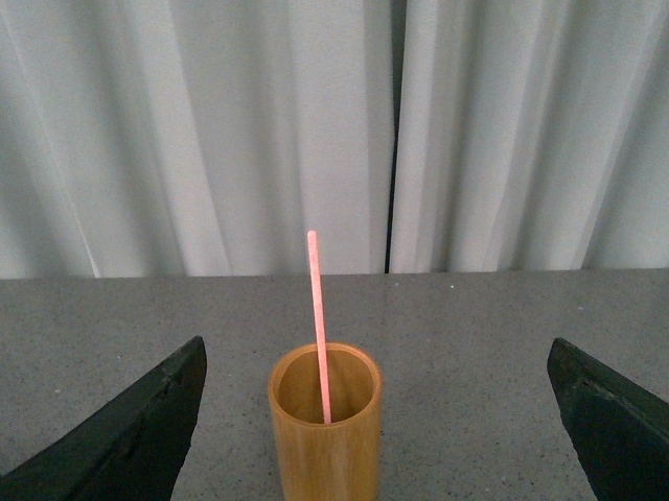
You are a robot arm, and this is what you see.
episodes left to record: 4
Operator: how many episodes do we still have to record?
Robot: There are 4 episodes left to record.
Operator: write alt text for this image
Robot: A thin pink stick stands in a brown cup on a grey surface, with dark gripper fingers at either side and a pale curtain behind.
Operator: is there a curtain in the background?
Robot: Yes, a pale grey curtain hangs behind the table.
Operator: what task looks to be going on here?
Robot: Putting sticks in or taking them from a cup
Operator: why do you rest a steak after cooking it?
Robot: Resting lets the juices settle back into the meat so fewer run out when you cut it.
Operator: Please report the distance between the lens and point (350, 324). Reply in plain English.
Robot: Somewhere near 54.8 cm.
